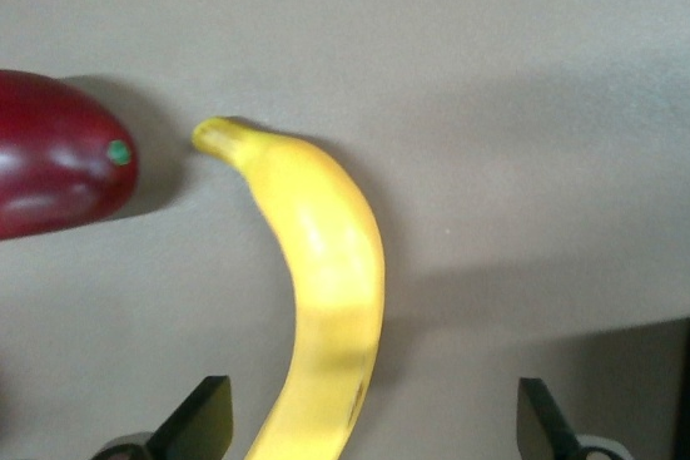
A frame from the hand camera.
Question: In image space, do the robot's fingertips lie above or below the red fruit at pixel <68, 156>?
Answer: Below.

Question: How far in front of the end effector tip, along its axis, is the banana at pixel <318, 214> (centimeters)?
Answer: 2.6 centimeters.

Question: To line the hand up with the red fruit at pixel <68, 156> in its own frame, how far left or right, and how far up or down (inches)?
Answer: Left by 4.3 inches / up by 3.3 inches.

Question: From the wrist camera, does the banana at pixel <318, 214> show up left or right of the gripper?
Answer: Left.

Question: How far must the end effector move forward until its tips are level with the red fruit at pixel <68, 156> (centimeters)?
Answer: 1.4 centimeters.

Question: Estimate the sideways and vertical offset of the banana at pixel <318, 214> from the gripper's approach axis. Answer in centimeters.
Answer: Left by 2.2 centimeters / up by 6.2 centimeters.

